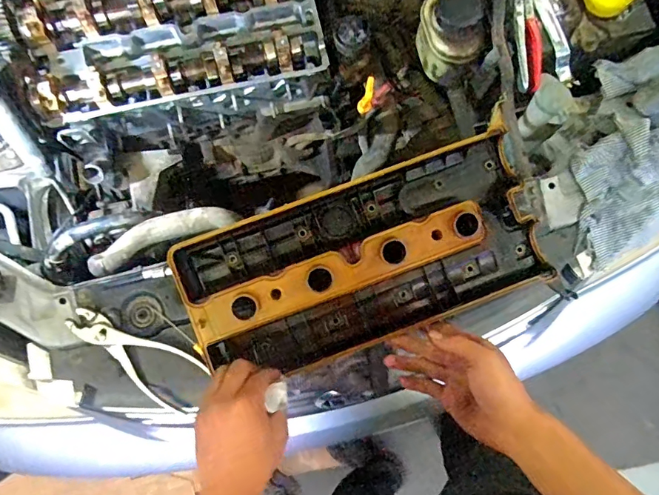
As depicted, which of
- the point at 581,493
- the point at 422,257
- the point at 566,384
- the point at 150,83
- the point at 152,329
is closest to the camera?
the point at 581,493

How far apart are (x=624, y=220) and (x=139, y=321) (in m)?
0.690

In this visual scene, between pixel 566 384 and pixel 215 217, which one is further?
pixel 566 384

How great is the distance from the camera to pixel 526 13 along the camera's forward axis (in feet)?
2.123

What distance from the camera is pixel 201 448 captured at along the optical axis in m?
0.450

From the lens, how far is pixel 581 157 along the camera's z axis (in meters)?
0.631

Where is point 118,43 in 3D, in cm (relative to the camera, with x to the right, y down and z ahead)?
(-32.8, -31.8, 71.0)

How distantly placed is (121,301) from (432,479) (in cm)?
83.9

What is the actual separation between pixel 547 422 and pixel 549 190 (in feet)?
1.129

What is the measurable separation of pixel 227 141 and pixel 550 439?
792 mm

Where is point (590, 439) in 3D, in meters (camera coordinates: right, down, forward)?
(0.802, 0.590, 1.402)

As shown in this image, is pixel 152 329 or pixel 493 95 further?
pixel 493 95

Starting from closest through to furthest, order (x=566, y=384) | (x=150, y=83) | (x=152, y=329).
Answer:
1. (x=152, y=329)
2. (x=150, y=83)
3. (x=566, y=384)

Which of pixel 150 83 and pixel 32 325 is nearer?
pixel 32 325

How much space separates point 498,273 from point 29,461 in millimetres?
768

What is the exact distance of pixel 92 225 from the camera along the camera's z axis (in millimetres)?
697

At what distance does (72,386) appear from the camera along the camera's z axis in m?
0.617

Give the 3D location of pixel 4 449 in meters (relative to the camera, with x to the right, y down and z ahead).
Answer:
(-0.505, 0.314, 0.711)

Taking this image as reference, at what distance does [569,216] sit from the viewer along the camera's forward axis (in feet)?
2.139

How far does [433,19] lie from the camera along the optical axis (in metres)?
0.671

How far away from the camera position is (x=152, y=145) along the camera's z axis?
87.6 cm

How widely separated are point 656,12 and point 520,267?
438 mm

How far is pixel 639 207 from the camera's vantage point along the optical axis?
639 millimetres
